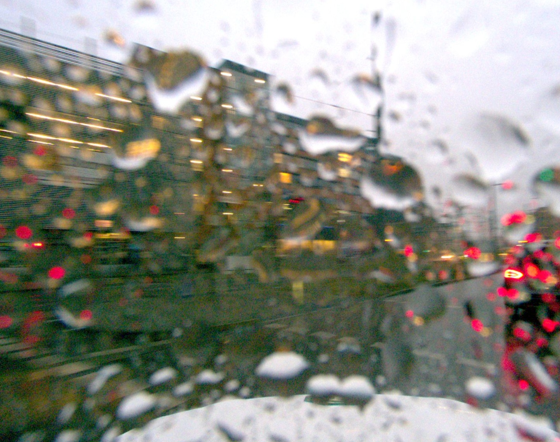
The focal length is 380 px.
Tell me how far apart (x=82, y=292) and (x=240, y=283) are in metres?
15.9

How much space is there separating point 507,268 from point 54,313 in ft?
35.1

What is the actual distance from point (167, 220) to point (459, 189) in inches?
1448

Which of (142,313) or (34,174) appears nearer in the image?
(142,313)

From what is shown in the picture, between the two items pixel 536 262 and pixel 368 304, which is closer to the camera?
pixel 536 262

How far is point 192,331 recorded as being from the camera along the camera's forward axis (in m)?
8.16

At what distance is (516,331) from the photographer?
721 cm

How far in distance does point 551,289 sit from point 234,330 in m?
6.60

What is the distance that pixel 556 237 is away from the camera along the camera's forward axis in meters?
7.15

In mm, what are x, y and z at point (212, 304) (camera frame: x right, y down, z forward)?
(-1379, 1787, 8309)

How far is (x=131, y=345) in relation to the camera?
7162mm

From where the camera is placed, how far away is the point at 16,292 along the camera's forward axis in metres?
18.1

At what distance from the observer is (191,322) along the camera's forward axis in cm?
794

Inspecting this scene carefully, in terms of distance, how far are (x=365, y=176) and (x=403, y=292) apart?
15.8m

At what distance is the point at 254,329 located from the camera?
783 centimetres

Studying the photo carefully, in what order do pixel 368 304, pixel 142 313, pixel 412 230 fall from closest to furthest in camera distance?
1. pixel 142 313
2. pixel 368 304
3. pixel 412 230

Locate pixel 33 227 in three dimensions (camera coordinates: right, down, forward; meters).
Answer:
(-23.79, 0.77, 41.10)

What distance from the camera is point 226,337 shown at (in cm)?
786

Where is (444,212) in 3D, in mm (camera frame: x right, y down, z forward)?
(10157, -551, 22135)

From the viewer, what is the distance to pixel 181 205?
1967 inches

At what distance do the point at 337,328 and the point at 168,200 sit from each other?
4566cm

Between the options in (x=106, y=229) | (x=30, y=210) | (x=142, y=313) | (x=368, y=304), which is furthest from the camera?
(x=30, y=210)

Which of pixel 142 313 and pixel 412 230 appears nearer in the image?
pixel 142 313
